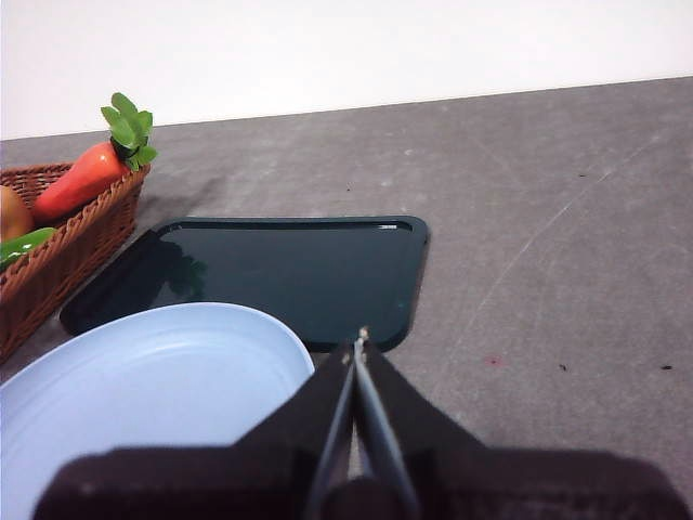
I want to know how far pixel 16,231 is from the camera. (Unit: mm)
about 434 millimetres

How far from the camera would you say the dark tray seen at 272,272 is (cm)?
about 38.6 centimetres

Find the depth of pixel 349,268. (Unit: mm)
about 377 millimetres

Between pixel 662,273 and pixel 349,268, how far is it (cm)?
about 21.4 centimetres

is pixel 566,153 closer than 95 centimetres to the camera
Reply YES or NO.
YES

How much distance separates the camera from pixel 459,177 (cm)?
about 48.8 centimetres

